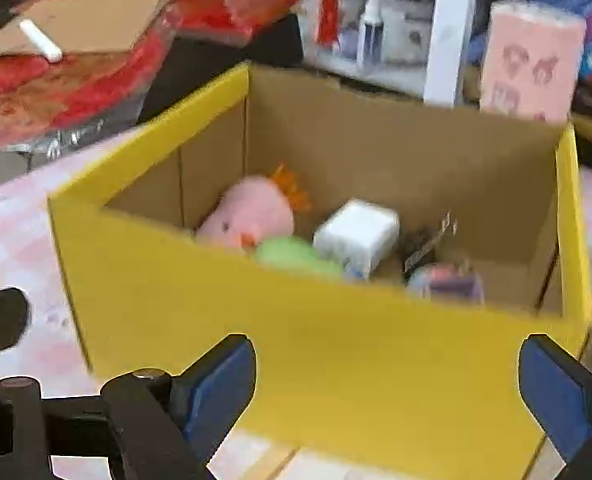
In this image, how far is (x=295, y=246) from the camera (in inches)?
14.58

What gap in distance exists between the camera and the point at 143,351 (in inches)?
11.51

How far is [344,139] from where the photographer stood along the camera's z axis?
0.423 m

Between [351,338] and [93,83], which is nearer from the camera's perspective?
[351,338]

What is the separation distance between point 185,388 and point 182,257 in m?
0.145

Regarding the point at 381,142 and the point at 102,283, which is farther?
the point at 381,142

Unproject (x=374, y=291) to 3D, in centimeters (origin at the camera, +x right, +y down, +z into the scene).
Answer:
(2.8, 1.9, 21.8)

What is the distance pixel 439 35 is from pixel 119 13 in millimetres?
437

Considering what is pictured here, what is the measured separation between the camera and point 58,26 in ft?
2.542

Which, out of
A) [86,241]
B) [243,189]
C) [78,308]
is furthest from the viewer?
[243,189]

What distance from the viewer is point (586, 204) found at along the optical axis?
0.513m

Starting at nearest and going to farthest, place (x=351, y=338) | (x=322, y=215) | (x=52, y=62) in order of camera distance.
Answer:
1. (x=351, y=338)
2. (x=322, y=215)
3. (x=52, y=62)

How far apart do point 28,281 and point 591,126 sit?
555 mm

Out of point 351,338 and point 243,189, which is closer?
point 351,338

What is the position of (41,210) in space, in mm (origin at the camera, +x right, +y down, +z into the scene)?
(-212, -21, 469)

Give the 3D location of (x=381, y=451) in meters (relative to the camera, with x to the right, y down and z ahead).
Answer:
(0.037, 0.100, 0.269)

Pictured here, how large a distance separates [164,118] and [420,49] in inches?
21.95

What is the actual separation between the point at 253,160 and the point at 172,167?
0.114 m

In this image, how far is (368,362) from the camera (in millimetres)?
238

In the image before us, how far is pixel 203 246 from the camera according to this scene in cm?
23.8

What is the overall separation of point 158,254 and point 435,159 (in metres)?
0.226

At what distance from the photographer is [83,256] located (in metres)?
0.271

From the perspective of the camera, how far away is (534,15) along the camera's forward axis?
0.452 meters
